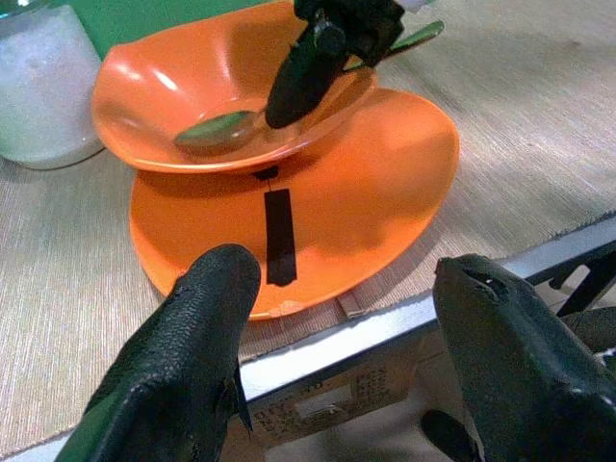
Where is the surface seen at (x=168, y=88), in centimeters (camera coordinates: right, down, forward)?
(-11.3, -11.3, 31.1)

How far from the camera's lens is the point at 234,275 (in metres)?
0.086

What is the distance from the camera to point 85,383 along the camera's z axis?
0.672 ft

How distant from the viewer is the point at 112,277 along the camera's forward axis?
9.57 inches

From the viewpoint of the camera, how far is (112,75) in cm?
28.2

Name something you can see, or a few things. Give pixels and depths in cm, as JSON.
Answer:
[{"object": "plate", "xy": [375, 192], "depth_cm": 25.0}, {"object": "black strip", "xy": [280, 234], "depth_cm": 24.0}]

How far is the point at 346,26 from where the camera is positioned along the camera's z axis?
0.195 metres

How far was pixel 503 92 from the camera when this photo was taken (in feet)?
1.034

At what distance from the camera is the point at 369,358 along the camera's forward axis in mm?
200

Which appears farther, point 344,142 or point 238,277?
point 344,142

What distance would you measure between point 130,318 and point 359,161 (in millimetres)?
175

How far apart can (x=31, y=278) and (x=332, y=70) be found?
22.6cm

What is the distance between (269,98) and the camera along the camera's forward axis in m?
0.242

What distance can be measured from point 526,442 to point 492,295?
0.083 ft

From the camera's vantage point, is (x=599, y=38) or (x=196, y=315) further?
(x=599, y=38)

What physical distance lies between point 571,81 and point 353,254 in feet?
0.820

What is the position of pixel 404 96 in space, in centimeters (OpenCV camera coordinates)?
(7.1, -10.1, 29.6)

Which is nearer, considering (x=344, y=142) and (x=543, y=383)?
(x=543, y=383)
